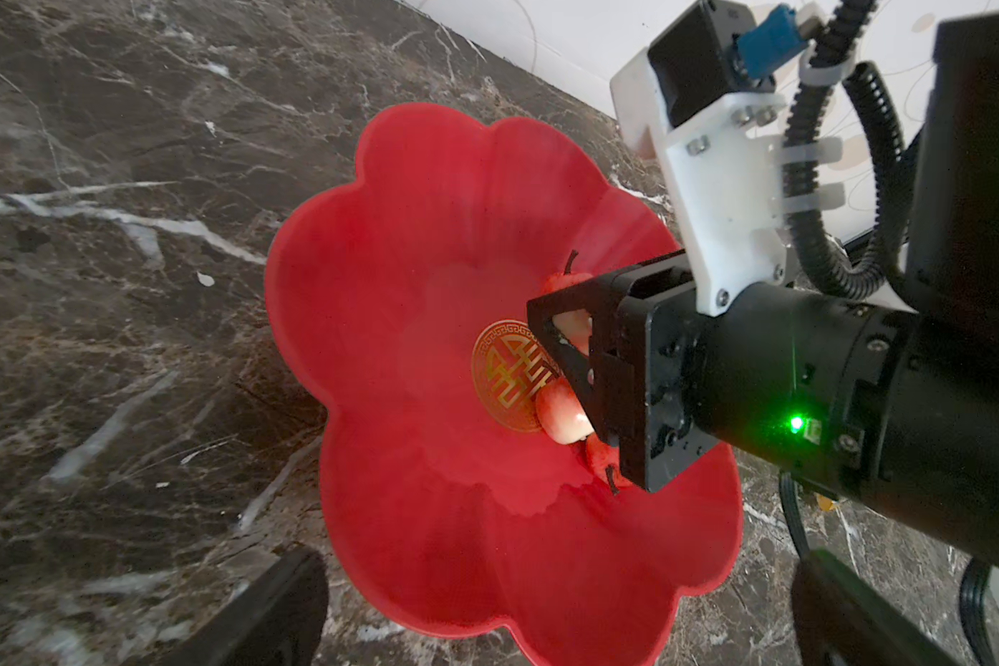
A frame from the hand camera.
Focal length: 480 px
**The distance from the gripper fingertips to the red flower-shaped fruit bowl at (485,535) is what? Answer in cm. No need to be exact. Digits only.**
12

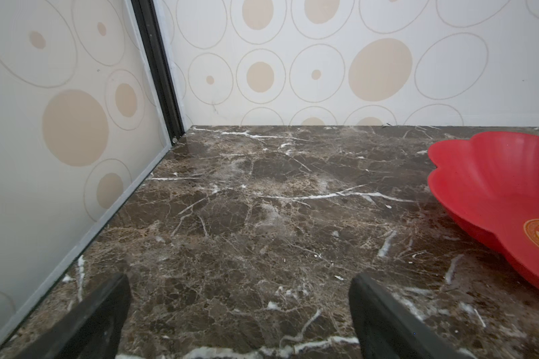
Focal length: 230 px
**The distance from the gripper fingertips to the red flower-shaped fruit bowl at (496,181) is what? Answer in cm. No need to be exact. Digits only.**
37

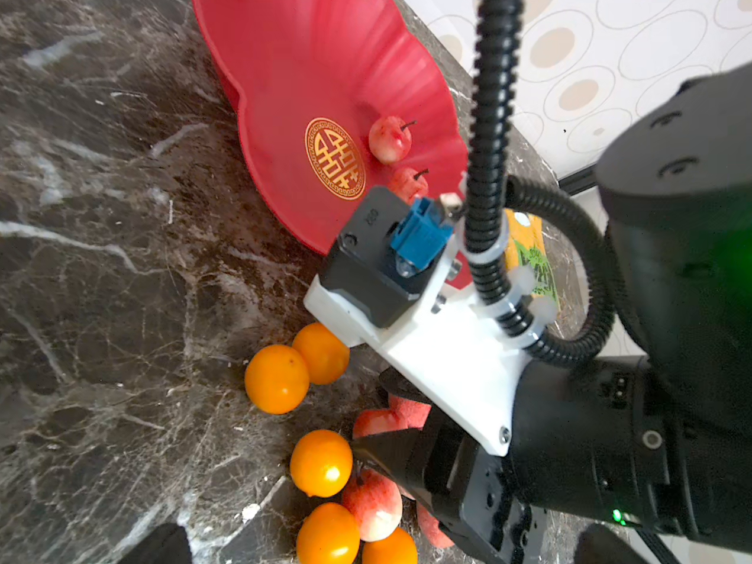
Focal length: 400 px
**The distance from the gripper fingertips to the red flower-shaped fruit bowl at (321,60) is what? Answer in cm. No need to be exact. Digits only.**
32

